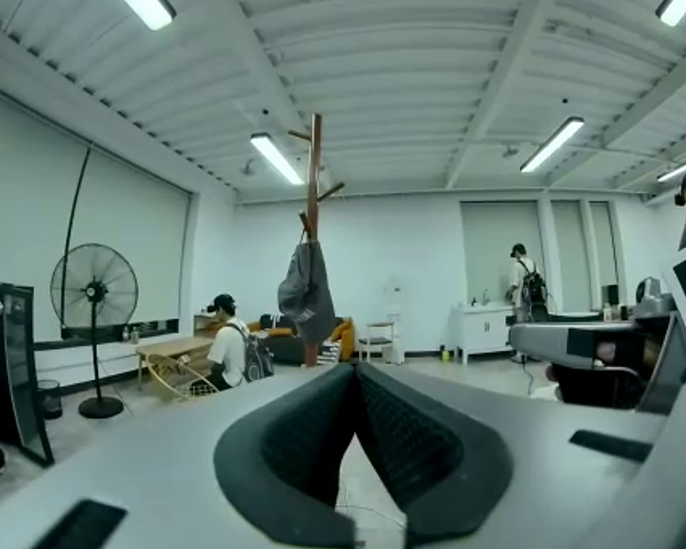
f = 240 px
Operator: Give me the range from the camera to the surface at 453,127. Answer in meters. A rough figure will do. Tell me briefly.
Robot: Maybe 2.9 metres.
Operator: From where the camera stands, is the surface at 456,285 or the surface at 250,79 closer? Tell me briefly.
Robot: Looks like the surface at 250,79.
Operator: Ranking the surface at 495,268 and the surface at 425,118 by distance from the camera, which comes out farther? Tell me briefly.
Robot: The surface at 495,268 is more distant.
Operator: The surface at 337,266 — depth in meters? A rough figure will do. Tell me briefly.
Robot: About 5.0 metres.
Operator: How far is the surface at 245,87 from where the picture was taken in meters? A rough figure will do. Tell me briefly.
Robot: It's roughly 2.2 metres from the lens.
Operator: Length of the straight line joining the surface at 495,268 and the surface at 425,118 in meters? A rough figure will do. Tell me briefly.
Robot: I'd say 3.3 metres.
